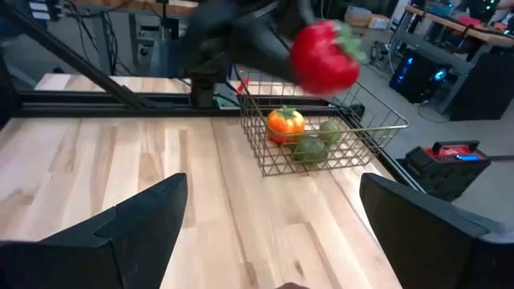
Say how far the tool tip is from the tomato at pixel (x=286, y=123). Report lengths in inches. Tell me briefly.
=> 16.8 in, roughly.
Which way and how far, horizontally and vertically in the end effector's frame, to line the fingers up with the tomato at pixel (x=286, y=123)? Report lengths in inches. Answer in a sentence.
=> It's 1.9 in to the right and 3.7 in down in the gripper's frame.
